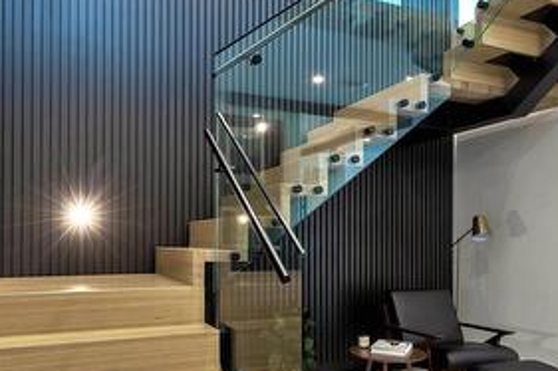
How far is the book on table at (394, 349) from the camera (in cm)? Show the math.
Opposite edges: (370, 346), (412, 349)
Real size ≈ 33.6 cm
Size in pixels = √((412 - 370)² + (349 - 346)²) = 42 px
Focal length ≈ 460 px
Distance = focal length × real size / size in pixels = 460 × 33.6 / 42 = 368.0 cm
